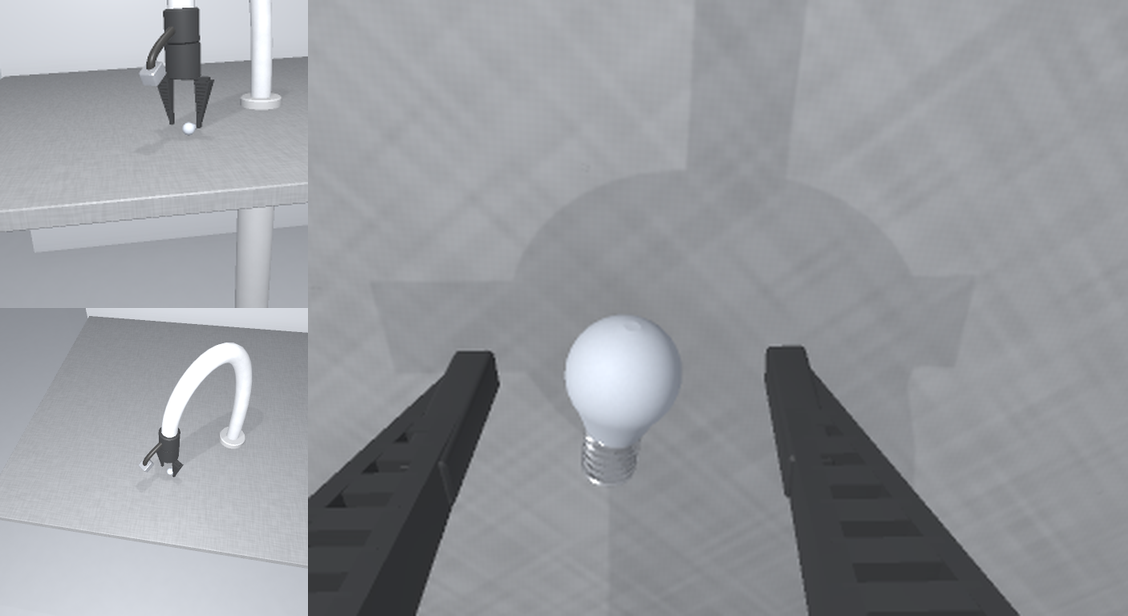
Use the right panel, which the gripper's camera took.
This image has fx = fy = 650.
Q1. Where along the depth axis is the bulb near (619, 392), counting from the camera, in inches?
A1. 4.6 inches

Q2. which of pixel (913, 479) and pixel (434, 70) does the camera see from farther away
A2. pixel (913, 479)

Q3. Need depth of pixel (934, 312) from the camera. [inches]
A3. 5.4 inches

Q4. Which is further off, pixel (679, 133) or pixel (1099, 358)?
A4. pixel (1099, 358)

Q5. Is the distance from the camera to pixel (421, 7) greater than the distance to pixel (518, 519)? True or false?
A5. false

